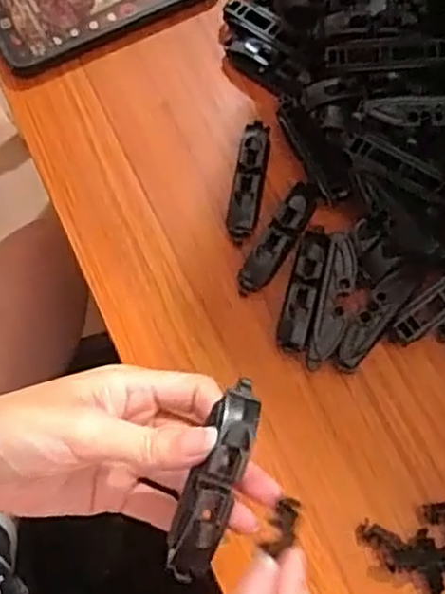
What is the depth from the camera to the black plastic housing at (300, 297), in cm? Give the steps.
Edges: (320, 227), (288, 351)
Real size across the view ≈ 7.4 cm
Size in the image = √((320 − 288)² + (351 − 227)²) = 128 px
Focal length ≈ 710 px
Distance from the camera = focal length × real size / size in the image = 710 × 7.4 / 128 = 41.0 cm
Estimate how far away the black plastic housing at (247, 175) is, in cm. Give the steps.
Edges: (260, 120), (238, 245)
Real size across the view ≈ 7.8 cm
Size in the image = √((260 − 238)² + (245 − 120)²) = 127 px
Distance from the camera = focal length × real size / size in the image = 710 × 7.8 / 127 = 43.6 cm
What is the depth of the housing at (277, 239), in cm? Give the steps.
Edges: (313, 186), (242, 295)
Real size across the view ≈ 7.8 cm
Size in the image = √((313 − 242)² + (295 − 186)²) = 130 px
Distance from the camera = focal length × real size / size in the image = 710 × 7.8 / 130 = 42.6 cm
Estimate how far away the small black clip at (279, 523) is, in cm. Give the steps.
Edges: (295, 499), (270, 558)
Real size across the view ≈ 2.3 cm
Size in the image = √((295 − 270)² + (558 − 499)²) = 64 px
Distance from the camera = focal length × real size / size in the image = 710 × 2.3 / 64 = 25.5 cm
